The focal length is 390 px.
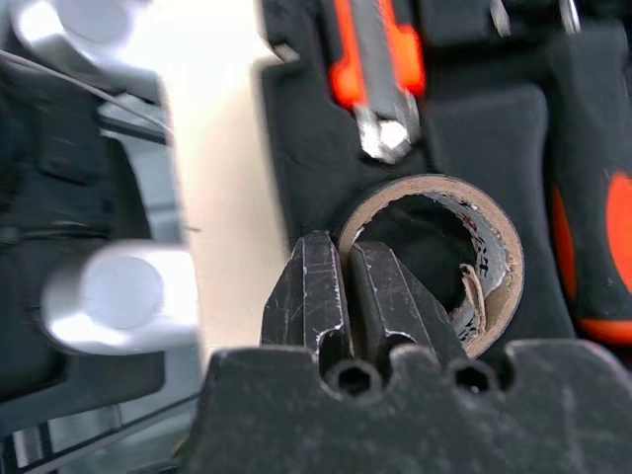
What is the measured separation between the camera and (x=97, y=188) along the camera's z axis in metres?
0.323

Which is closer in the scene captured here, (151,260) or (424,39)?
(424,39)

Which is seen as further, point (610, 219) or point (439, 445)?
point (610, 219)

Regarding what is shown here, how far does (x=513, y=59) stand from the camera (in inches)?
4.87

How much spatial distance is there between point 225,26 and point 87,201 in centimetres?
22.0

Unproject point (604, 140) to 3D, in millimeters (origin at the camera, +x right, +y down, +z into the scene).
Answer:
(82, -25, 109)

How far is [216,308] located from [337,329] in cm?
9.8

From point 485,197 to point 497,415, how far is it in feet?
0.223

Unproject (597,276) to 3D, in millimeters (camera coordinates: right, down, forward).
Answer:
(80, 12, 107)

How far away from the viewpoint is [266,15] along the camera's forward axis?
0.127 m

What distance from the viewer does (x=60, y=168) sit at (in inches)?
11.85

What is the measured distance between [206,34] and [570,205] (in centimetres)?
15.0

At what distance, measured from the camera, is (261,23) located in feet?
0.418

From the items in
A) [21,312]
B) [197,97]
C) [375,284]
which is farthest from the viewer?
[21,312]

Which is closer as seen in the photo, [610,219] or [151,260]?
[610,219]

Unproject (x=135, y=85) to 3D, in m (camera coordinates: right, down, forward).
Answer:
(-0.156, -0.130, 0.346)

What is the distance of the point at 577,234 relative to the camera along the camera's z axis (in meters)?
0.111

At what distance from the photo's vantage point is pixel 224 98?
15.9 centimetres

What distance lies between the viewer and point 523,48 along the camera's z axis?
123mm

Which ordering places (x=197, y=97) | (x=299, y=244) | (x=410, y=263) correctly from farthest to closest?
(x=197, y=97) > (x=410, y=263) > (x=299, y=244)

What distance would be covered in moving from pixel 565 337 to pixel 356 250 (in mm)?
68

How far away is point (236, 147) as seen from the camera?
15.5cm

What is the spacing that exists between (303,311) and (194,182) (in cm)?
10.7
